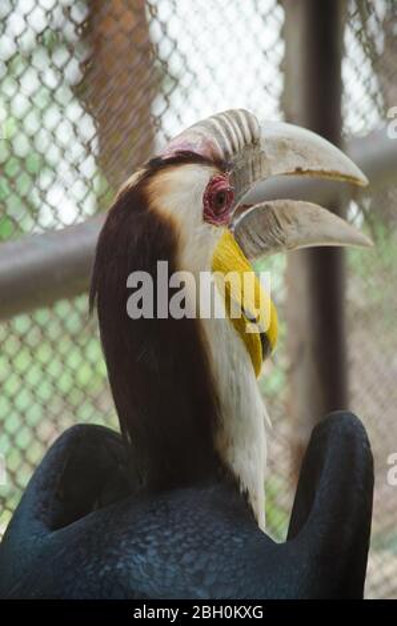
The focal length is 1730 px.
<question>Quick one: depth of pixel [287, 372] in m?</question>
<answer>Depth: 1.97 meters.</answer>
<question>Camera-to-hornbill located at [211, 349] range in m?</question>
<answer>The camera is 1.62 meters from the hornbill located at [211, 349].</answer>
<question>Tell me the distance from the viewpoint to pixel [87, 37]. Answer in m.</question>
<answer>It's about 1.82 meters away.</answer>
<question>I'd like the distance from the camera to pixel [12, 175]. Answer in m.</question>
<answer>It's about 1.80 meters away.</answer>
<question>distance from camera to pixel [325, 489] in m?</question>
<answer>Close to 1.55 meters.</answer>
